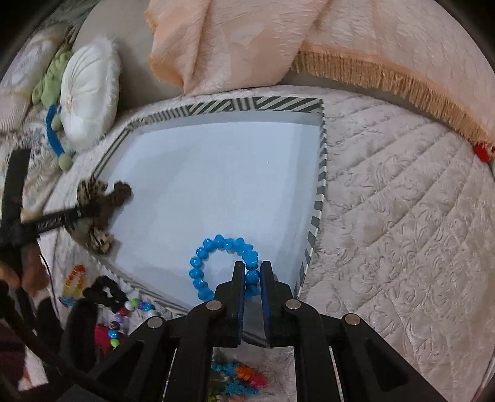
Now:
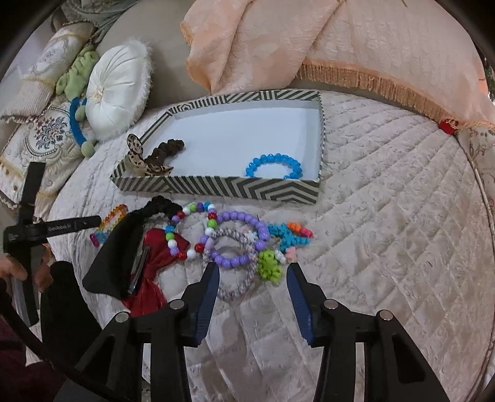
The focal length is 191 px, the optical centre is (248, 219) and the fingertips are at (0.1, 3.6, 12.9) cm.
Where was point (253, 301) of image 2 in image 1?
out of view
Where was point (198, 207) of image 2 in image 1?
[139, 306]
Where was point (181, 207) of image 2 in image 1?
[125, 297]
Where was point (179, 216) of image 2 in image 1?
[122, 313]
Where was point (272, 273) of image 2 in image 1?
out of view
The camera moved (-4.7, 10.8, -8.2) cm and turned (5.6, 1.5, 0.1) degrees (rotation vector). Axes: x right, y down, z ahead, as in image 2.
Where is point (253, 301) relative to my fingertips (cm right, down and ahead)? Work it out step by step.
Match in image 1: out of view, so can't triangulate
Depth ≈ 14.9 cm
Right of the camera ≈ 0.4 cm
Down from the camera ≈ 6.9 cm
Offset = (right, down, depth) - fingertips = (0.4, 6.9, 14.9) - (0.1, 3.6, 12.9) = (0.3, 3.3, 2.0) cm
Between the fingers? no
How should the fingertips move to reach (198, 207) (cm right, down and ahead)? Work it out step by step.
Match in image 1: (139, 306)
Lens distortion: too large to triangulate
Depth ≈ 21.2 cm
Right of the camera ≈ -5.8 cm
Down from the camera ≈ -1.3 cm
Offset = (right, down, depth) - fingertips = (-5.8, -1.3, 21.2) - (0.1, 3.6, 12.9) = (-5.9, -4.9, 8.3) cm
Between the fingers? no
